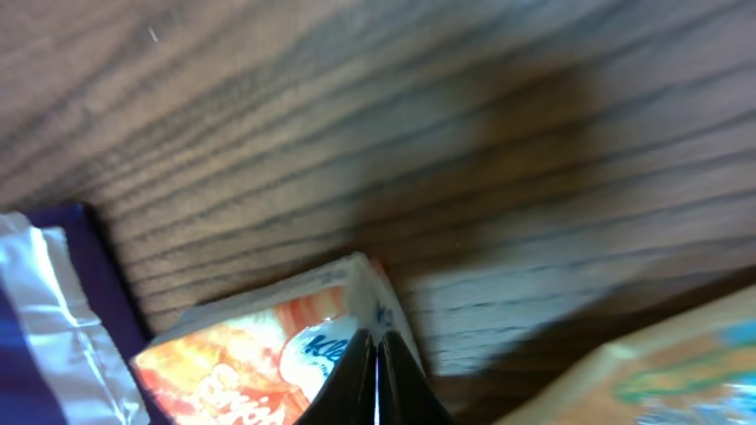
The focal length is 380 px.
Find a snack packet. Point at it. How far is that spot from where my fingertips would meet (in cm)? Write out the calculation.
Where the fingertips would meet: at (373, 351), depth ≈ 9.5 cm
Snack packet: at (234, 370), depth ≈ 10.0 cm
Ahead = object depth − fingertip depth = 10.0 − 9.5 = 0.5 cm
Right of the fingertips ≈ -3.7 cm
Down from the fingertips ≈ 0.7 cm
Total distance = √(ahead² + right² + down²) = √(0.5² + (-3.7)² + 0.7²) = 3.8 cm
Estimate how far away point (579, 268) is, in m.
0.096
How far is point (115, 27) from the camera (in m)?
0.112
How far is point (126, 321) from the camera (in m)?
0.140
